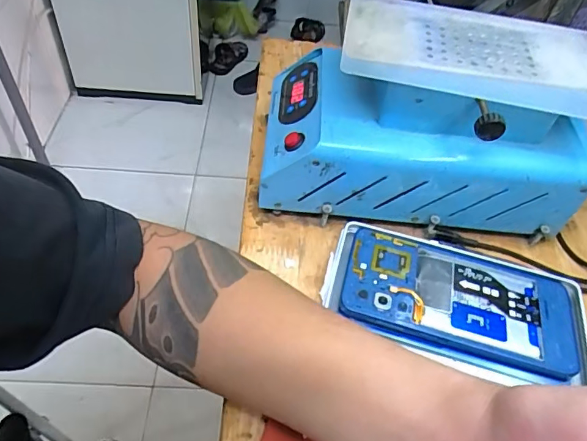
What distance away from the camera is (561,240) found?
39.7 centimetres

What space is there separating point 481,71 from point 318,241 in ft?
0.55

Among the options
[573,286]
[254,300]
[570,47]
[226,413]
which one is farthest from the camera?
[573,286]

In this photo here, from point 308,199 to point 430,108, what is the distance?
11.1cm

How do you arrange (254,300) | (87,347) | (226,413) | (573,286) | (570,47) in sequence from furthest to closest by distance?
(87,347)
(573,286)
(570,47)
(226,413)
(254,300)

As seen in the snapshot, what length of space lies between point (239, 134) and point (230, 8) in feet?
2.48

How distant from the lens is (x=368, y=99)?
1.129ft

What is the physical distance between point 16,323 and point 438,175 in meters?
0.28

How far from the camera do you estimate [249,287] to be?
272 mm

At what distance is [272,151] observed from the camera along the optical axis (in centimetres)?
36.8

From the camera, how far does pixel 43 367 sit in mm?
1030

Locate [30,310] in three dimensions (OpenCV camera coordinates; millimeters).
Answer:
(-135, 46, 252)

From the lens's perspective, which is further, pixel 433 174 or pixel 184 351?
pixel 433 174

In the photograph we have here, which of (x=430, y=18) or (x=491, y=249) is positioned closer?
(x=430, y=18)

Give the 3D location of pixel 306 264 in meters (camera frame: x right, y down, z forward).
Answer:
(0.010, 0.033, 0.367)

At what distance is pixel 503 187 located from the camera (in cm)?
35.0

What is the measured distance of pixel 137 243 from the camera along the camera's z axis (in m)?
0.31

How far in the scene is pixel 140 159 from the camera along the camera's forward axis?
154.5 cm

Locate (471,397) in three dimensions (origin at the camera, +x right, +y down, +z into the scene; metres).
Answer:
(0.069, 0.068, 0.191)

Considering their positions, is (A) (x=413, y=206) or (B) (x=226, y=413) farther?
(A) (x=413, y=206)

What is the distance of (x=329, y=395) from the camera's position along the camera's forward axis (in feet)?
0.72

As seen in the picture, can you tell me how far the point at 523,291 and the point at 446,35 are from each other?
0.19 meters

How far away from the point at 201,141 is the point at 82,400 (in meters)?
0.80
